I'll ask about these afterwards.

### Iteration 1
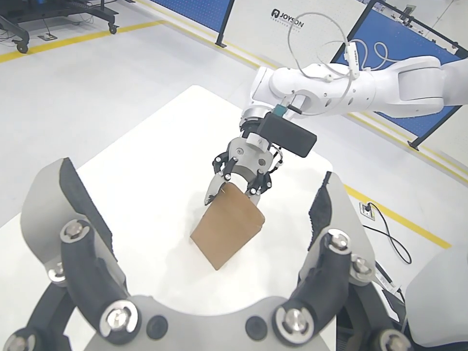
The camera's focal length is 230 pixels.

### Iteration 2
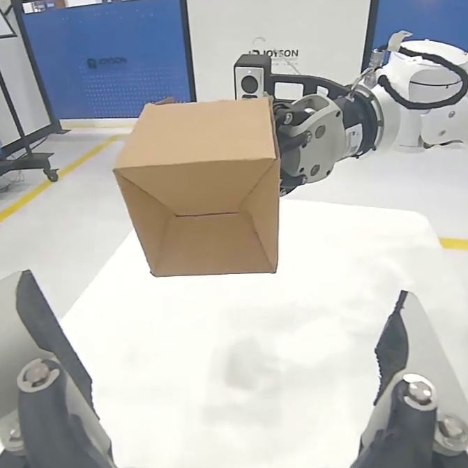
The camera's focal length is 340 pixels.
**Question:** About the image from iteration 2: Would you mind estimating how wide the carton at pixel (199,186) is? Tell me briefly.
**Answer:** To fit around the carton at pixel (199,186), the fingers should spread 8.2 cm.

